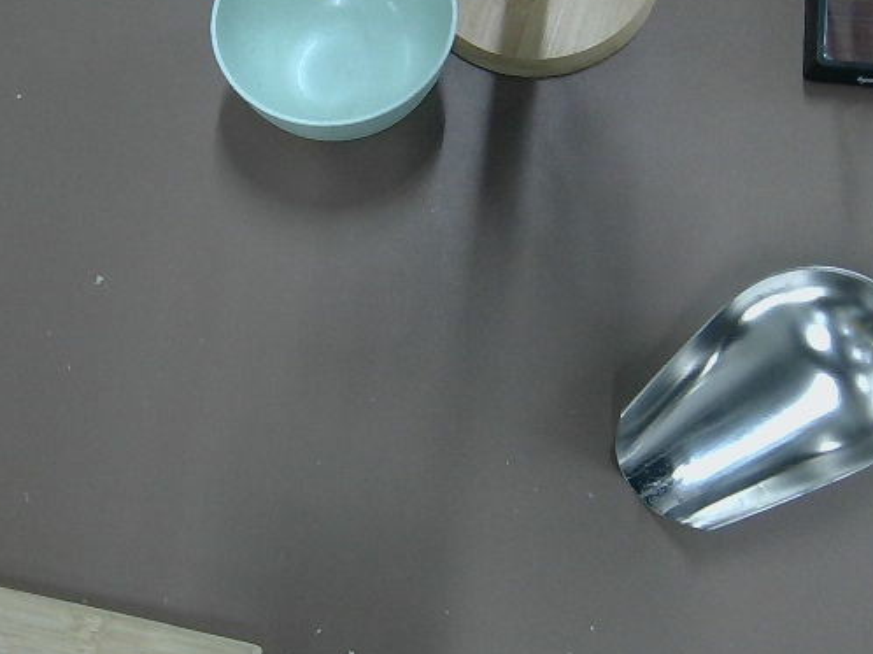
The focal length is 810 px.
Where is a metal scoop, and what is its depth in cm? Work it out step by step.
Pixel: (798, 388)
Edge pixels: (740, 293), (822, 485)
Size in pixels = √((822 - 740)² + (485 - 293)²) = 209 px
Physical size ≈ 9.6 cm
Distance = focal length × physical size / size in pixels = 810 × 9.6 / 209 = 37.2 cm
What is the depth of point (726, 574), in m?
0.39
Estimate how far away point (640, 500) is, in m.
0.41
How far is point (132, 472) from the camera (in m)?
0.43
